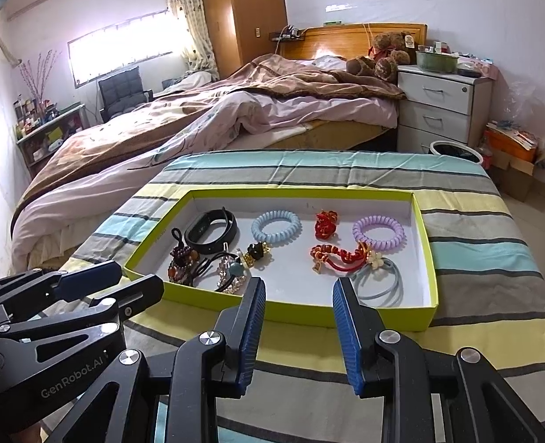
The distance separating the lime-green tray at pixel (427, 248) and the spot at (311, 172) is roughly 233 mm.
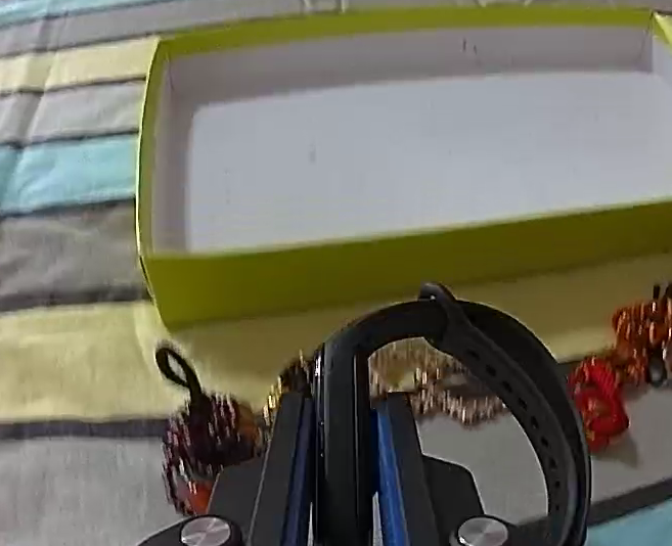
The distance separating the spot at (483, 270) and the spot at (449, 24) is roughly 156 mm.
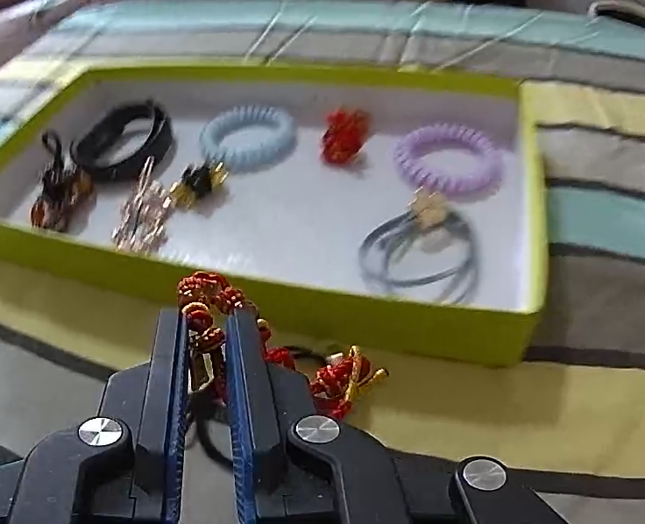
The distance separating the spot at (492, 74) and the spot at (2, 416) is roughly 339 mm.
